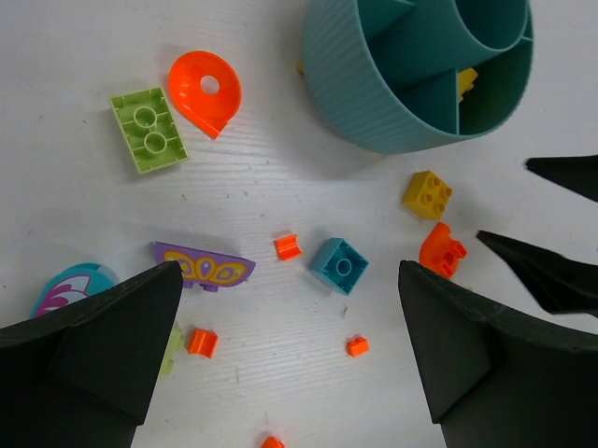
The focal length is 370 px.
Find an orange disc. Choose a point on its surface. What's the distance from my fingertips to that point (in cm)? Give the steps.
Where the fingertips would meet: pixel (287, 269), depth ≈ 14.9 cm
Orange disc: pixel (208, 106), depth ≈ 24.8 cm
Ahead = object depth − fingertip depth = 24.8 − 14.9 = 9.9 cm
Right of the fingertips ≈ -5.7 cm
Down from the fingertips ≈ -9.9 cm
Straight-line distance = √(ahead² + right² + down²) = √(9.9² + (-5.7)² + (-9.9)²) = 15.1 cm
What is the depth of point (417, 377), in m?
0.335
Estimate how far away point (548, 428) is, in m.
0.063
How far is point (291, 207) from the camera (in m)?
0.282
